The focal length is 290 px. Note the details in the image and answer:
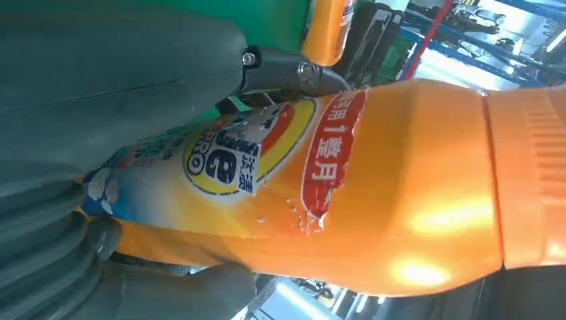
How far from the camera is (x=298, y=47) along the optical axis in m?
0.505
